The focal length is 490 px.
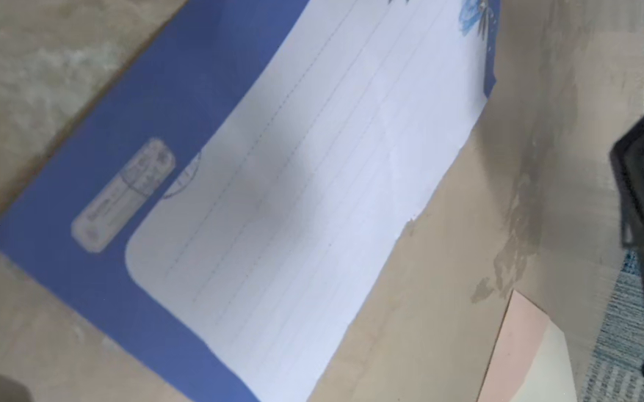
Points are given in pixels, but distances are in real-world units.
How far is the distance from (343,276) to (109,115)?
104 millimetres

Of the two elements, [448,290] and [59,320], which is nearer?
[59,320]

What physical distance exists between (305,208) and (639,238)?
0.096 m

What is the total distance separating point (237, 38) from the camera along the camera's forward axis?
0.362 feet

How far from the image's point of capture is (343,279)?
0.568 ft

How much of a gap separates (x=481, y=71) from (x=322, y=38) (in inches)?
4.34

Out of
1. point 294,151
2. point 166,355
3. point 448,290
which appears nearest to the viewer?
point 166,355

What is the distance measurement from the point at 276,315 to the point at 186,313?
0.114 feet

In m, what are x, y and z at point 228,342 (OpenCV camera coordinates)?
(-0.026, 0.035, 0.131)

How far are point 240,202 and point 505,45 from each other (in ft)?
0.574

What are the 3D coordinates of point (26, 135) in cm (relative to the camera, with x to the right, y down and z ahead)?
(-5.1, -1.0, 7.7)

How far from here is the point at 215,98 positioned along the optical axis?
10.9 cm

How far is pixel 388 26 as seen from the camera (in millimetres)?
148

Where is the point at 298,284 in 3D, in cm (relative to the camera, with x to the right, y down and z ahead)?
(-0.9, 2.3, 15.0)

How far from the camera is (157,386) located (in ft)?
0.378

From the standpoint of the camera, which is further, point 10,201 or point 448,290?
point 448,290

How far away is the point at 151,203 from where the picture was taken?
0.101 meters

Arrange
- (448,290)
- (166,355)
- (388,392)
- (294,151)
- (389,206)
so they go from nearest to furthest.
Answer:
(166,355) < (294,151) < (389,206) < (388,392) < (448,290)

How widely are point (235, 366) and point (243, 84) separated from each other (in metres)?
0.071

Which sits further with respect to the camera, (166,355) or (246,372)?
(246,372)

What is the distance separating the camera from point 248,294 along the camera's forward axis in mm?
132

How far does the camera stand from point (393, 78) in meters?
0.158

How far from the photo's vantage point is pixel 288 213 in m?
0.140
